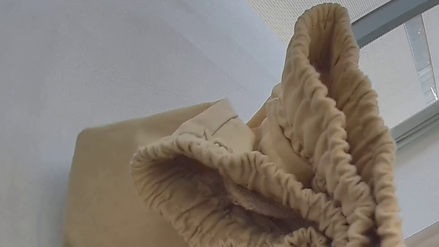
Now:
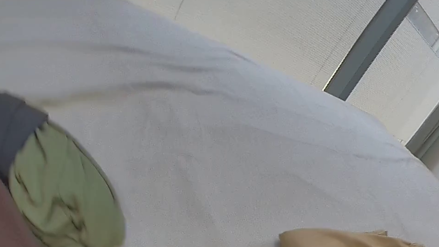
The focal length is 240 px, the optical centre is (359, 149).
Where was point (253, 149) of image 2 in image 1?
[166, 59]
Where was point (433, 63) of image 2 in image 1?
[413, 85]
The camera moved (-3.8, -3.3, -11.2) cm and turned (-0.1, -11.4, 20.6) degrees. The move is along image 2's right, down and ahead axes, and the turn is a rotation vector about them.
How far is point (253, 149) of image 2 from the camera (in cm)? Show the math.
Same point in image 1: (166, 59)
Lens distortion: too large to triangulate
Depth: about 42.6 cm
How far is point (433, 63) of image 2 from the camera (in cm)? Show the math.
Same point in image 1: (413, 85)
Lens distortion: too large to triangulate
Depth: about 183.6 cm
